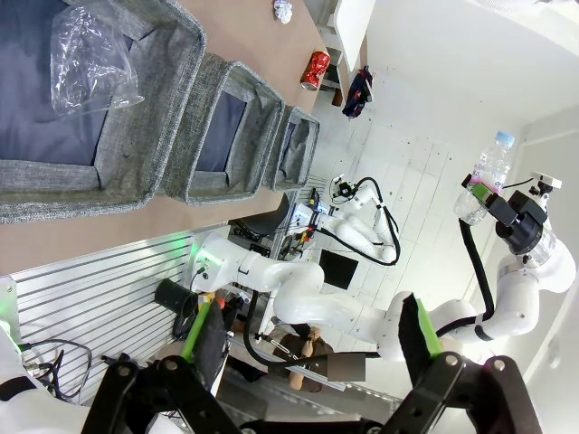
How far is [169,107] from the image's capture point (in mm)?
343

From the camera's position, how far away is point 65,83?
0.840ft

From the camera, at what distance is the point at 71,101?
0.276m

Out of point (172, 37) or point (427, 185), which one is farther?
point (427, 185)

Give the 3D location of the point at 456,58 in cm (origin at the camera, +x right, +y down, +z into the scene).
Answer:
(146.1, -146.4, 243.0)

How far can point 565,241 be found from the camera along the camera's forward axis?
1844 millimetres

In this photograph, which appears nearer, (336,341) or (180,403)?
(180,403)

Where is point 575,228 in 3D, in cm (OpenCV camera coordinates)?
(206.8, 4.7, 175.4)

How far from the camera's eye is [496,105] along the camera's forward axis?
301.3 cm

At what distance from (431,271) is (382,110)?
198.9 cm

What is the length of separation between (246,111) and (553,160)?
3010 millimetres

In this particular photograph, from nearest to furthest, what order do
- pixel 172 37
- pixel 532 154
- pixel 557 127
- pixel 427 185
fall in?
1. pixel 172 37
2. pixel 557 127
3. pixel 532 154
4. pixel 427 185

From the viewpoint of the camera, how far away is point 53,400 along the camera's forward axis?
0.268 metres

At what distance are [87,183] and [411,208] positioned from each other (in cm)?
368.0

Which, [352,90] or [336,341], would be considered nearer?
[352,90]

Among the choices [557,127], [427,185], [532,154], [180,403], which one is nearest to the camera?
[180,403]

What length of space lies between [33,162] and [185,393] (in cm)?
30.6

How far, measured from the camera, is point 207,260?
0.987 metres

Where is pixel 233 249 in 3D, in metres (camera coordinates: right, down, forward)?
(-0.187, 0.086, 1.023)

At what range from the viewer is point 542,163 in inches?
99.62

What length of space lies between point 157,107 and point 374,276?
145.41 inches

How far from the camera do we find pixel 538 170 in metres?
2.585

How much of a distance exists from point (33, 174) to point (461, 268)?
13.137 feet
